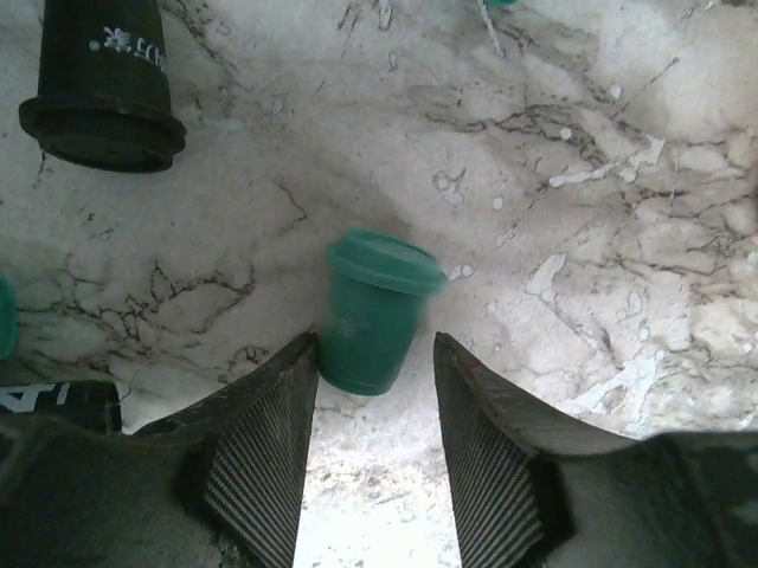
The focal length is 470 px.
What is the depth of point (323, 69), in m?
0.141
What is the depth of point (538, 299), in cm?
16.6
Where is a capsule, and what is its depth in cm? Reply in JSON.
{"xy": [377, 310], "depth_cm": 13.3}
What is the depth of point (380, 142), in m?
0.148
